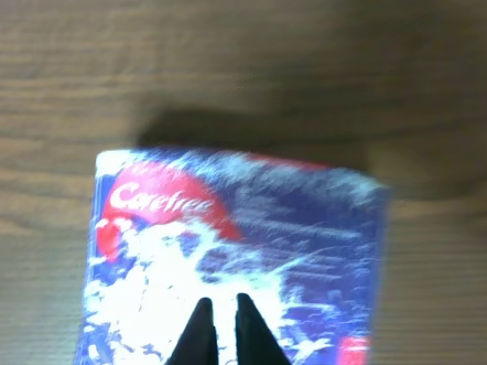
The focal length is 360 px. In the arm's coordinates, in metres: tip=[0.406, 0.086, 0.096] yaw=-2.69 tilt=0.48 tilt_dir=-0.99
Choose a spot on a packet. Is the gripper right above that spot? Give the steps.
Packet: pixel (220, 224)
Where the gripper would land: (222, 293)
Gap right in the picture: about -0.001 m
Gap up in the picture: about 0.026 m
Picture right, in the arm's axes = (cos(yaw), sin(yaw)) = (cos(-2.69), sin(-2.69)) = (-0.900, -0.436)
Picture up, in the arm's axes = (-sin(yaw), cos(yaw)) = (0.436, -0.900)
Move = gap right * picture right + gap up * picture up = -0.001 * (-0.900, -0.436) + 0.026 * (0.436, -0.900) = (0.012, -0.023) m
Goal = tip + move = (0.406, 0.086) + (0.012, -0.023) = (0.418, 0.063) m
Length of the move = sqrt(0.012^2 + (-0.023)^2) = 0.026 m
Lined up (within 0.02 m)? 0.026 >= 0.02, so no
